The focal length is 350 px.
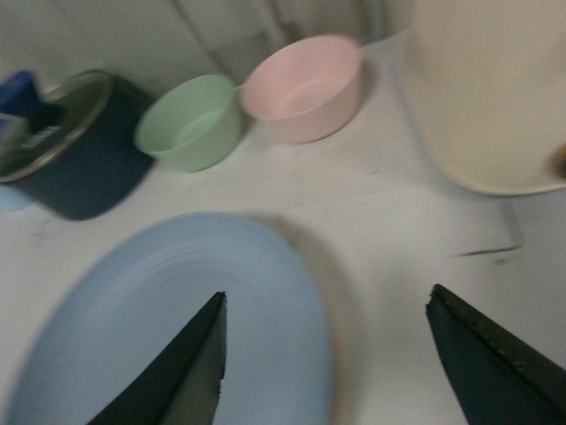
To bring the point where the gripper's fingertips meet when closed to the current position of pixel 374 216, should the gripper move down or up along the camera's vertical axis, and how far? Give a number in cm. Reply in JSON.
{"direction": "up", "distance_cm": 2.3}

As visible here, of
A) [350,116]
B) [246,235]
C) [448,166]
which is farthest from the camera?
[350,116]

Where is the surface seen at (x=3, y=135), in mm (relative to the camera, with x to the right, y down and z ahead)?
(-300, -86, 373)

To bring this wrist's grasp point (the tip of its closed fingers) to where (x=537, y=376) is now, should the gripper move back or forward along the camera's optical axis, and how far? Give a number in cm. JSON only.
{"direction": "back", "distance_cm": 3.5}

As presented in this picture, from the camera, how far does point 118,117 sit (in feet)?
1.277

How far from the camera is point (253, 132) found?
14.88 inches

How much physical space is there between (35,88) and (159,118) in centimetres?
13.2

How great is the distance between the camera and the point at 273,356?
0.225m

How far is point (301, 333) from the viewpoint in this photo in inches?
8.94

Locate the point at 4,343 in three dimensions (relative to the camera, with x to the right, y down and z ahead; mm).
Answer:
(-260, 118, 326)

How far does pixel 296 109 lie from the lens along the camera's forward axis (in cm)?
38.4

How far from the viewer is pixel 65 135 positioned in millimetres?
355

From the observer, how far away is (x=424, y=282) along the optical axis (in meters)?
0.223

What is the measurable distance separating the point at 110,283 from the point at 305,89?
0.911 feet

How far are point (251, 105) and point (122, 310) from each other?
0.234 metres

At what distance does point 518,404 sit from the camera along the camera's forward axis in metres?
0.067

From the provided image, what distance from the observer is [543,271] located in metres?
0.205

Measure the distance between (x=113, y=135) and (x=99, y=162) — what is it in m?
0.034

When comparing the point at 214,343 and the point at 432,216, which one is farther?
the point at 432,216

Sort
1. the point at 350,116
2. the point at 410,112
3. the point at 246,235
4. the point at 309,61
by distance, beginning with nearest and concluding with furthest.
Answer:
the point at 246,235 < the point at 410,112 < the point at 350,116 < the point at 309,61

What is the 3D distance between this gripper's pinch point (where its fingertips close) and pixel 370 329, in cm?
13.3

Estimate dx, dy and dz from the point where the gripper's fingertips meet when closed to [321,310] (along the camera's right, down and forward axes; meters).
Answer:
(0.017, 0.039, 0.131)

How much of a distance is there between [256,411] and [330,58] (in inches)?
13.02

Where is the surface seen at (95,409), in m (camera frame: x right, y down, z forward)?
(-0.135, 0.138, 0.250)

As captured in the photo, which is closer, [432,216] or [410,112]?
[432,216]

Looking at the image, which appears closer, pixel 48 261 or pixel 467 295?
pixel 467 295

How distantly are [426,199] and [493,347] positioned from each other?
0.198m
